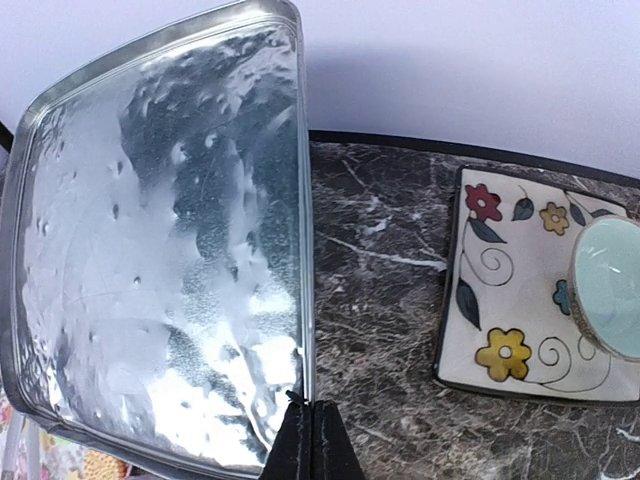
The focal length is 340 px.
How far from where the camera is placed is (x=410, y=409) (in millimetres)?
236

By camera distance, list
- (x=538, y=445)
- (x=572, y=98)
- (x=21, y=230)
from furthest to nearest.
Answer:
(x=572, y=98) → (x=21, y=230) → (x=538, y=445)

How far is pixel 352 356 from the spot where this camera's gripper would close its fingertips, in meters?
0.177

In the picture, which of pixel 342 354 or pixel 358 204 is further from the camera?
pixel 358 204

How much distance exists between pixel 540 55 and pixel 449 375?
29.6 cm

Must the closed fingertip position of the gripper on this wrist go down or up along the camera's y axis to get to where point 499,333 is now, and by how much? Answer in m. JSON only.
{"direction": "down", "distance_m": 0.023}

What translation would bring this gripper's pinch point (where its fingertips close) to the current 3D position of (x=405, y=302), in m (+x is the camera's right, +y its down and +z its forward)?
(0.079, 0.000, 0.183)

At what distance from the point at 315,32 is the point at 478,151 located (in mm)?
217

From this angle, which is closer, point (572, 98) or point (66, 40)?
point (572, 98)

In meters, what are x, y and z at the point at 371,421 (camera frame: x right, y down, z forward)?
(0.047, 0.138, 0.236)

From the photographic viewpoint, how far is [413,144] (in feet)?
1.162

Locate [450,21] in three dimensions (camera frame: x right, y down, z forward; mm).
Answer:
(123, -193, 242)

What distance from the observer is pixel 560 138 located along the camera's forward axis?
1.019 feet

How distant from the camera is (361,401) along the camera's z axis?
0.244m

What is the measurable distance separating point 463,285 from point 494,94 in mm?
200

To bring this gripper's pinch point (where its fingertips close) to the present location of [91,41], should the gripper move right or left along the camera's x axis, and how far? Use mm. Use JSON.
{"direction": "left", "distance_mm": 272}

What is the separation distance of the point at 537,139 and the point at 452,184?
13.3 cm

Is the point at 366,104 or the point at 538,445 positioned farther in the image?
the point at 366,104

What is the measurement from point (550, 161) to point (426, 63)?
0.638ft

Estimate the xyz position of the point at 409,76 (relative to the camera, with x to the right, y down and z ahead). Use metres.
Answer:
(0.099, -0.165, 0.307)

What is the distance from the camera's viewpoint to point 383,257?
298 millimetres

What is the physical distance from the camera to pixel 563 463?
18.6cm

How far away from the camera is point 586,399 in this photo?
0.192 meters

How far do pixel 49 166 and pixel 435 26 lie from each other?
0.358m

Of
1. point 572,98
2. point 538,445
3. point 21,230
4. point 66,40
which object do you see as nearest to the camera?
point 538,445

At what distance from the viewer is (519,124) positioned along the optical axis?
0.317m

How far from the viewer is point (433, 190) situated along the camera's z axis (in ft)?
1.061
